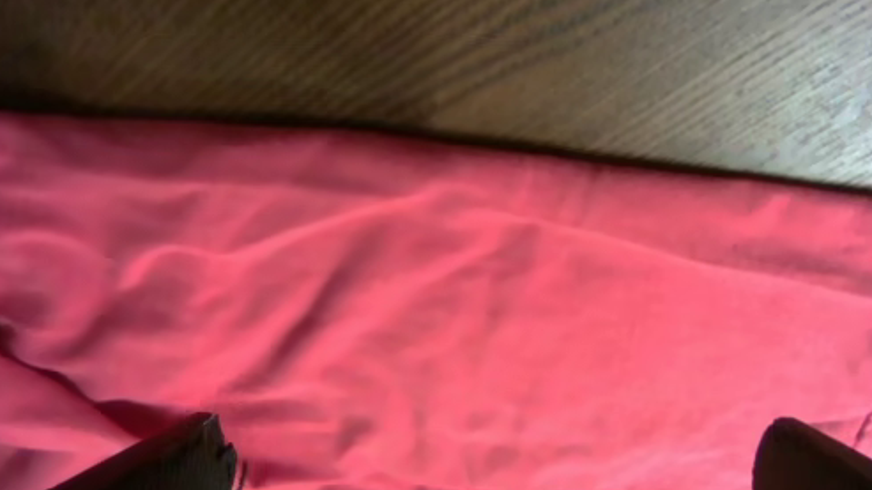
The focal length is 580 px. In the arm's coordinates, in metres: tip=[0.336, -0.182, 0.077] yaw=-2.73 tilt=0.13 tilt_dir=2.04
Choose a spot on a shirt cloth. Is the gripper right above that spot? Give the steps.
Shirt cloth: at (460, 326)
Where the gripper would land: (491, 201)
Error right in the image: about -0.010 m
Error up in the image: about -0.047 m
Image right, in the arm's axes = (cos(yaw), sin(yaw)) = (cos(-2.73), sin(-2.73)) = (-0.916, -0.400)
Image up, in the arm's axes = (-sin(yaw), cos(yaw)) = (0.400, -0.916)
Move = error right * image right + error up * image up = -0.010 * (-0.916, -0.400) + (-0.047) * (0.400, -0.916) = (-0.010, 0.047) m
New position = tip + move = (0.336, -0.182) + (-0.010, 0.047) = (0.326, -0.135) m
Distance to move = sqrt((-0.010)^2 + 0.047^2) = 0.048 m
Lined up (within 0.02 m)? 0.048 >= 0.02, so no
